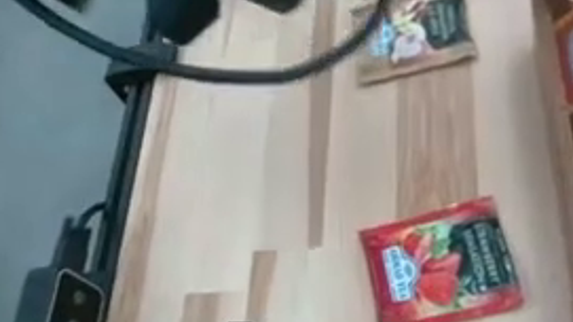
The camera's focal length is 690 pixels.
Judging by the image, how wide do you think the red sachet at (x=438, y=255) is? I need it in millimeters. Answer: 73 mm
